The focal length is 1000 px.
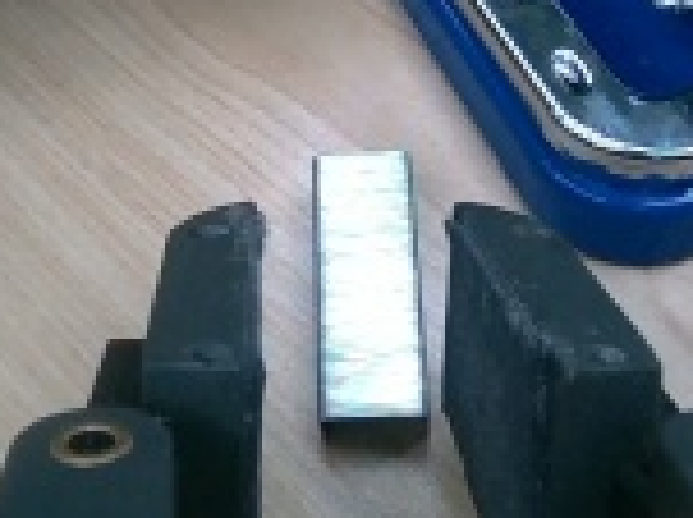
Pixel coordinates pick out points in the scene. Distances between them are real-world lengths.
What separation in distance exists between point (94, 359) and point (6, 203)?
0.096 ft

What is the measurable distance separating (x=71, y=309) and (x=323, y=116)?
4.5cm

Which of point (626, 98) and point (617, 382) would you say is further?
point (626, 98)

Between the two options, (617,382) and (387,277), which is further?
(387,277)

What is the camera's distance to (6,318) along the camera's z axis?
0.428 ft

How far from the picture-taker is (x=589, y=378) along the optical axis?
0.072 metres

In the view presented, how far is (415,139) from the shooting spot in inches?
5.49

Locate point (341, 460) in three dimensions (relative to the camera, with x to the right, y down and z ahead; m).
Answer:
(-0.001, 0.024, 0.119)

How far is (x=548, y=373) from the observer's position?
73 millimetres

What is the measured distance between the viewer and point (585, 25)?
0.131 meters

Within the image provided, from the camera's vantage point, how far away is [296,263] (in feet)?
0.432

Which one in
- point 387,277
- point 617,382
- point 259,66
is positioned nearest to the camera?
point 617,382

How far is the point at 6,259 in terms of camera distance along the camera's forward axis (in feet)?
0.442

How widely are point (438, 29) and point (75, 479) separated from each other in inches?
3.70

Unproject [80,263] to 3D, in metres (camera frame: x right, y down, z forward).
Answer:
(-0.036, 0.001, 0.134)

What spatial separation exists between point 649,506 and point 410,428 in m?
0.050

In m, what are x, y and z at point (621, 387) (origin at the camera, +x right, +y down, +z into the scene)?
(0.019, 0.009, 0.072)

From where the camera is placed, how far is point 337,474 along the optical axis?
4.65 inches

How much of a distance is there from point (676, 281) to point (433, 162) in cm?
3.5

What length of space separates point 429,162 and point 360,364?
0.035 meters

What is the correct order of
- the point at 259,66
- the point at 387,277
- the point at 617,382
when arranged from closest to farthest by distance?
1. the point at 617,382
2. the point at 387,277
3. the point at 259,66

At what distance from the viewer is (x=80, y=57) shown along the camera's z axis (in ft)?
0.496

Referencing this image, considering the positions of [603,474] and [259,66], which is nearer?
[603,474]
